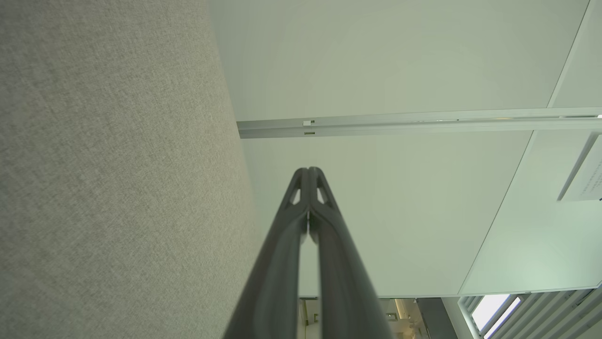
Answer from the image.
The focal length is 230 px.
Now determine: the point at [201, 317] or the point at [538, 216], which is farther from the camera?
The point at [538, 216] is farther.
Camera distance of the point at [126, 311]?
Depth: 16.4 centimetres.
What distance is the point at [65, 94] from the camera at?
I'd estimate 12.6 centimetres.
